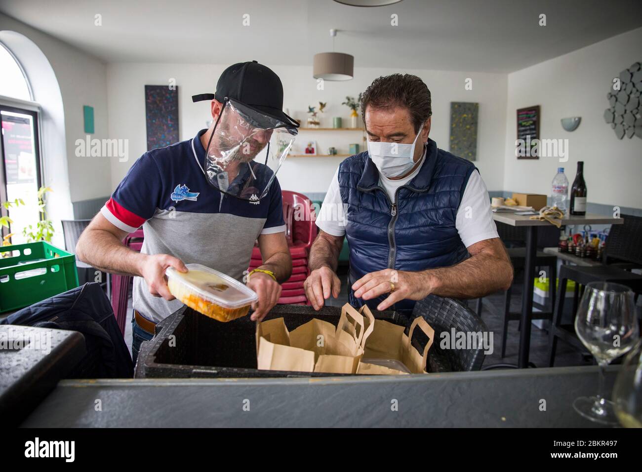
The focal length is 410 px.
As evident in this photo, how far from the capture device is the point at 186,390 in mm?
684

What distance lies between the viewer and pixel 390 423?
2.03ft

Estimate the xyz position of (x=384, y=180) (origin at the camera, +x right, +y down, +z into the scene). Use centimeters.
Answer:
(26, -22, 163)

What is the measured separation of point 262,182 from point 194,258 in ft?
1.18

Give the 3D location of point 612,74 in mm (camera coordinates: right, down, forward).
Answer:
(3361, -1867, 4688)

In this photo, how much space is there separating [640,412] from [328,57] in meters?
4.46

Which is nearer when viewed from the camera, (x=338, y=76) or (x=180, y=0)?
(x=180, y=0)

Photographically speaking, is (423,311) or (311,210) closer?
(423,311)

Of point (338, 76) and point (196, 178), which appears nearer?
point (196, 178)

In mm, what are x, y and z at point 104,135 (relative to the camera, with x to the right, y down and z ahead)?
(-3276, -1524, 6156)

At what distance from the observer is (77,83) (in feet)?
17.6

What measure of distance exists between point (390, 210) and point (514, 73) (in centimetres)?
642

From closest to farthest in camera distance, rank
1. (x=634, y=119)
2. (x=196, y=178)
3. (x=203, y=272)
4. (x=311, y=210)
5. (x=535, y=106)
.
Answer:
(x=203, y=272) < (x=196, y=178) < (x=311, y=210) < (x=634, y=119) < (x=535, y=106)

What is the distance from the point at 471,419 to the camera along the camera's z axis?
627 millimetres

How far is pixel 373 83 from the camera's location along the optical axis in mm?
1527

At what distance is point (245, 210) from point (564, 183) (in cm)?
266

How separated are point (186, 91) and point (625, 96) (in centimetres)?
580

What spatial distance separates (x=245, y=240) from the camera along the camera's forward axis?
4.98 feet

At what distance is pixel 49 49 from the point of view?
4715 mm

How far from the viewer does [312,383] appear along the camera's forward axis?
2.29 feet

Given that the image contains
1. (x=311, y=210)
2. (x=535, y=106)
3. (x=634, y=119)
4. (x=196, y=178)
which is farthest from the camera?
(x=535, y=106)

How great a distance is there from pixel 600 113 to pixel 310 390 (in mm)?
5590

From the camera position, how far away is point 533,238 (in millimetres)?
2697
